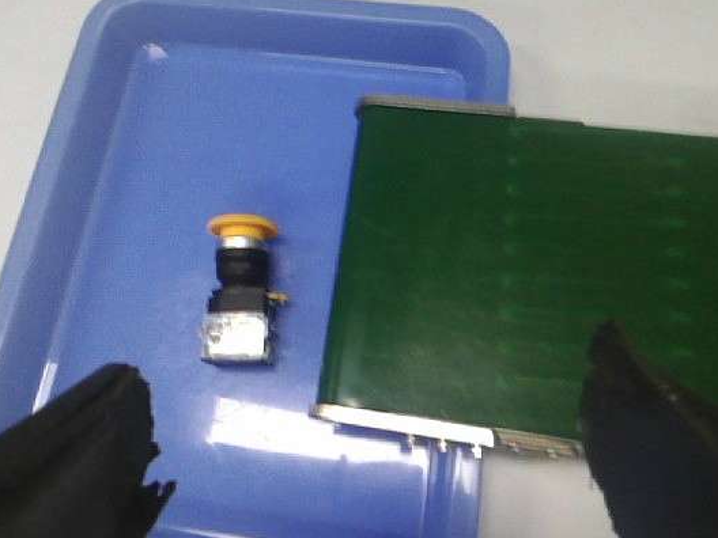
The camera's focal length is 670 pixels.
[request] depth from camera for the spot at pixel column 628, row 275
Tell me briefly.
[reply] The depth of the spot at pixel column 628, row 275 is 30.1cm.
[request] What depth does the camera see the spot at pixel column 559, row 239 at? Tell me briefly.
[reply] The distance from the camera to the spot at pixel column 559, row 239 is 30.8cm.
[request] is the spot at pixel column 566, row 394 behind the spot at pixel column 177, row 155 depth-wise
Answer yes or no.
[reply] no
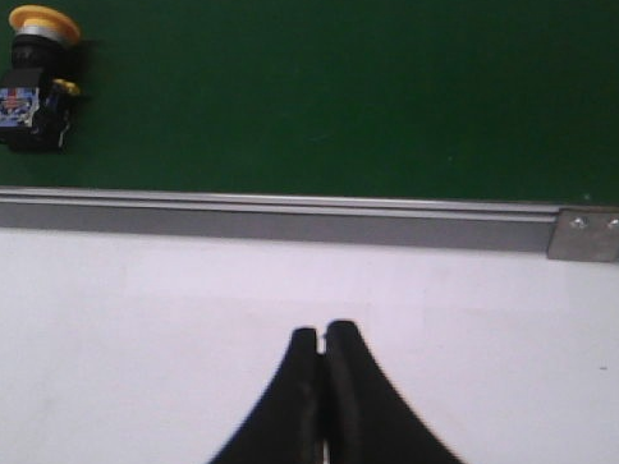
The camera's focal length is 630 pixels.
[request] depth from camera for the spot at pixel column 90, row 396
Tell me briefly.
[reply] The depth of the spot at pixel column 90, row 396 is 37.5cm.
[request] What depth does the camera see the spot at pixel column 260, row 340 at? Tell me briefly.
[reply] The distance from the camera to the spot at pixel column 260, row 340 is 36.7cm.
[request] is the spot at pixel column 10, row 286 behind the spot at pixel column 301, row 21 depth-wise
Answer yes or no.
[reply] yes
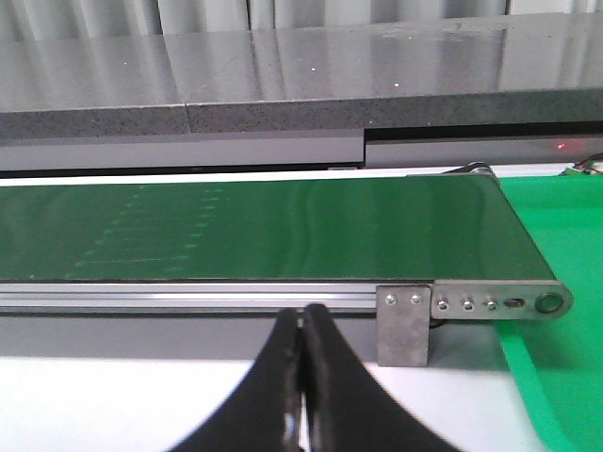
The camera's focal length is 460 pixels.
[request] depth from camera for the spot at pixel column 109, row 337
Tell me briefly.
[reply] The depth of the spot at pixel column 109, row 337 is 36.5cm.
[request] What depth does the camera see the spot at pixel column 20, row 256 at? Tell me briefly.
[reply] The distance from the camera to the spot at pixel column 20, row 256 is 34.5cm.
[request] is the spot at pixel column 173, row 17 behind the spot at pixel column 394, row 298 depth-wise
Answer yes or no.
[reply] yes
